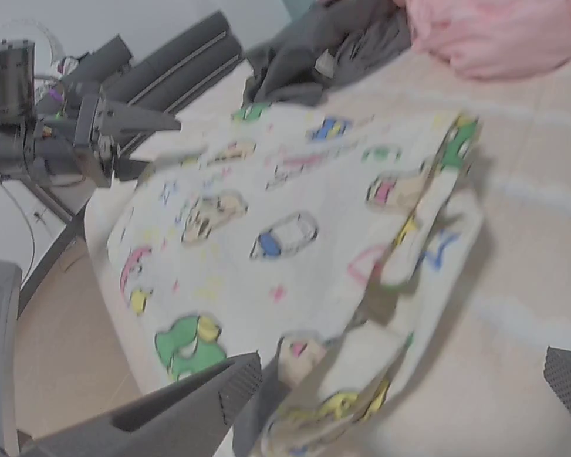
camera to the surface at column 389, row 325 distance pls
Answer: around 116 mm
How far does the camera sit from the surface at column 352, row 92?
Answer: around 320 mm
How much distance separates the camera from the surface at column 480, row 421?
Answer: around 90 mm
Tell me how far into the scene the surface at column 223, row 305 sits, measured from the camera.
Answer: around 146 mm
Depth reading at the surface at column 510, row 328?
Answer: around 102 mm
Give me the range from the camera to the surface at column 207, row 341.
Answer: around 138 mm
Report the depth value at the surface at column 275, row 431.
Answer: around 103 mm
